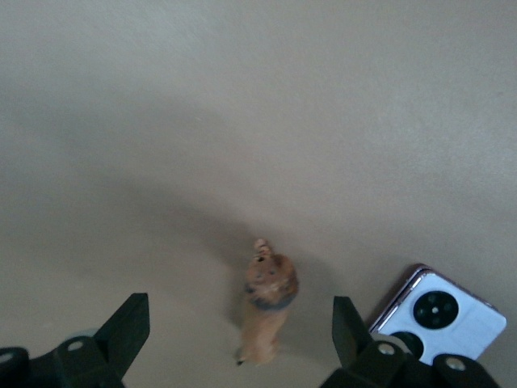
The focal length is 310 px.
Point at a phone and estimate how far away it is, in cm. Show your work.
Pixel: (439, 318)
Edges: (395, 297), (483, 351)
Apparent size = √((483 - 395)² + (351 - 297)²) = 103 px
Real size ≈ 7.5 cm
Depth = focal length · real size / apparent size = 310 · 7.5 / 103 = 22.6 cm
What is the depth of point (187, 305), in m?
0.26
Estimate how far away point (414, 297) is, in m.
0.23
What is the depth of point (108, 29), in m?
0.22
